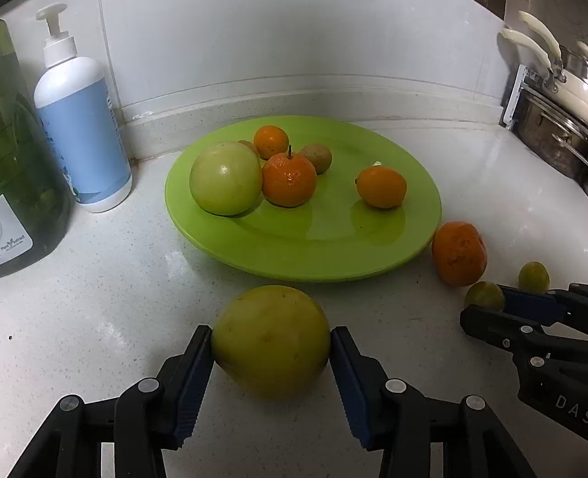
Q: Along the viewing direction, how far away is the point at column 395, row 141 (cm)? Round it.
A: 31 centimetres
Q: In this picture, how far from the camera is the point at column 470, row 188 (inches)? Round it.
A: 10 inches
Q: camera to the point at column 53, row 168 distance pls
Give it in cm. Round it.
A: 17 centimetres
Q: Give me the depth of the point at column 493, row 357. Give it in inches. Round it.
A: 5 inches
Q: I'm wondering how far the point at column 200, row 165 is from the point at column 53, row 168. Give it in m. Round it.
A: 0.15 metres
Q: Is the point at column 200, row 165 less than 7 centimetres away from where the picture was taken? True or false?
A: false
